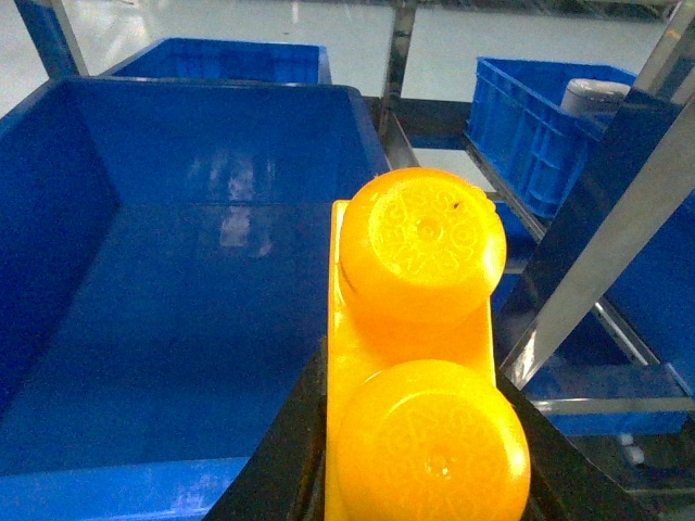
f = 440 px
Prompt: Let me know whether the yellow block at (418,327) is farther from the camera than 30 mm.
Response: Yes

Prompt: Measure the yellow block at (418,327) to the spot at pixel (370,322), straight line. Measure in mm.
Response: It's about 8 mm.

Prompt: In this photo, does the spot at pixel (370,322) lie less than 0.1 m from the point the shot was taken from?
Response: Yes

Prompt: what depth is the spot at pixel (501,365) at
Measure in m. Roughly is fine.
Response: Maybe 0.37 m.

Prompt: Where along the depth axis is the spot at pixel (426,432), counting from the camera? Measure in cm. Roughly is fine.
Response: Looks like 6 cm.

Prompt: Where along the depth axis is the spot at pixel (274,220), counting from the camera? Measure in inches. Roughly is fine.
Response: 24 in from the camera.

